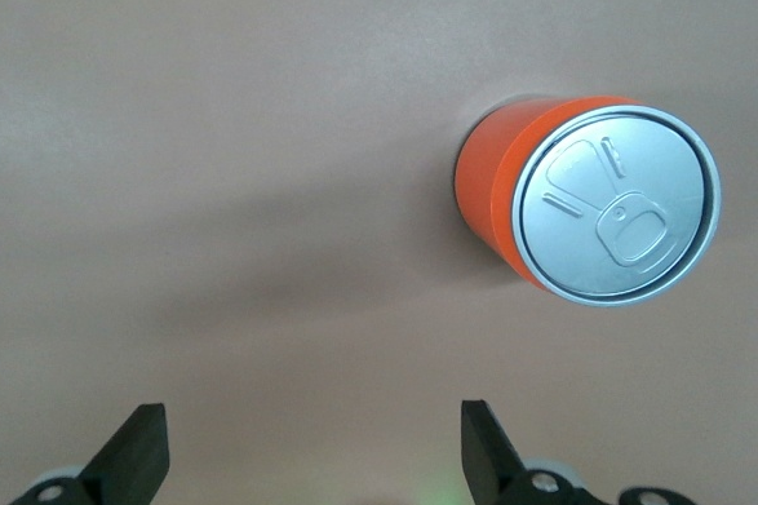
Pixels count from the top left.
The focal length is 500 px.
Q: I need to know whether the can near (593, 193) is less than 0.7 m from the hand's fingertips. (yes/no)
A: Yes
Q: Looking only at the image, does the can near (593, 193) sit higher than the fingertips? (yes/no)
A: Yes
